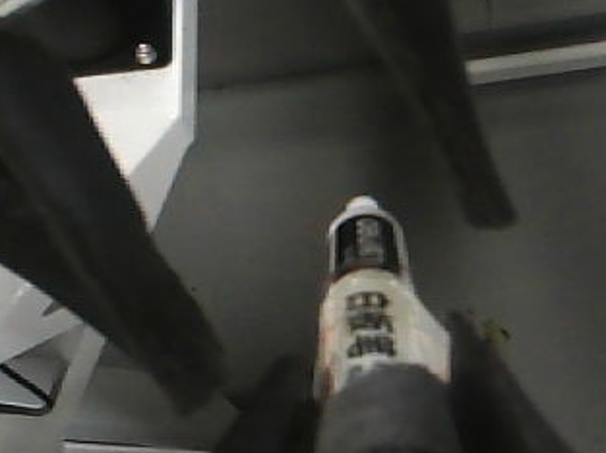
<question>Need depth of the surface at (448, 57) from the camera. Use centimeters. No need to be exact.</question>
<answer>The depth is 17 cm.</answer>
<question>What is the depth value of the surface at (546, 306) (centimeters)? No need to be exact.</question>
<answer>110 cm or so.</answer>
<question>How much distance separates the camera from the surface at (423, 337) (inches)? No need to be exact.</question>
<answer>The camera is 5 in from the surface at (423, 337).</answer>
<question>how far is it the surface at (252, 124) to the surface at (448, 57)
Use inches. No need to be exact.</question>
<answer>Close to 47 in.</answer>
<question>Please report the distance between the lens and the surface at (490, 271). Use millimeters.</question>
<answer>1143 mm from the camera.</answer>
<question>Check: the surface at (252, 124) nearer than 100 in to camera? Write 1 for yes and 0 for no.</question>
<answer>1</answer>
